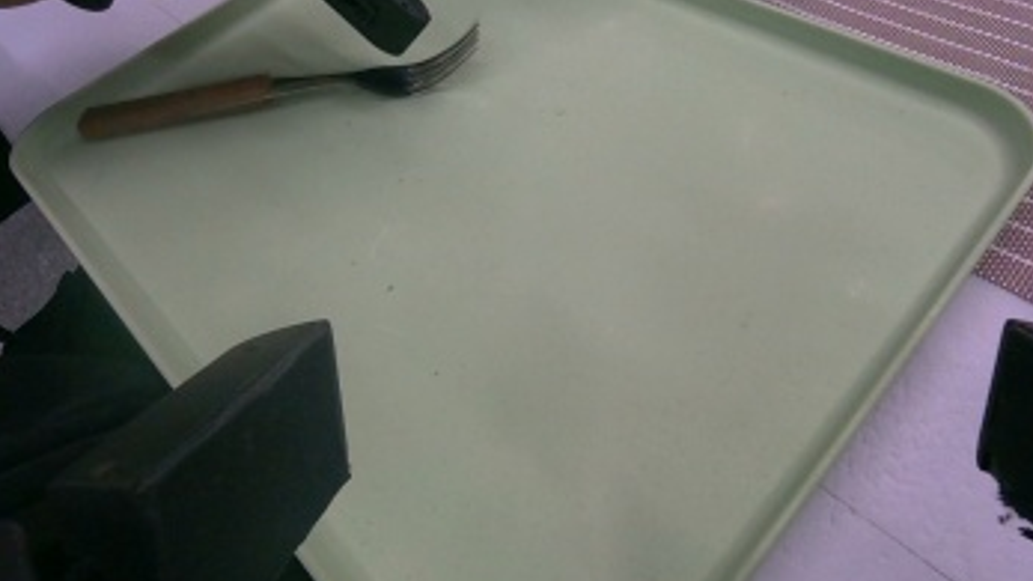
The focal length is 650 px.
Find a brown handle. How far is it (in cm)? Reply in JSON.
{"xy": [135, 117], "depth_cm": 30.8}
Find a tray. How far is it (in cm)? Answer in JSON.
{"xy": [629, 248], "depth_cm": 23.1}
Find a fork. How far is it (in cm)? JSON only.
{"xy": [230, 96], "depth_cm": 30.5}
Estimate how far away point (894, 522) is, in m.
0.173
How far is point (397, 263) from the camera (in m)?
0.244
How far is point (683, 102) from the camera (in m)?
0.268
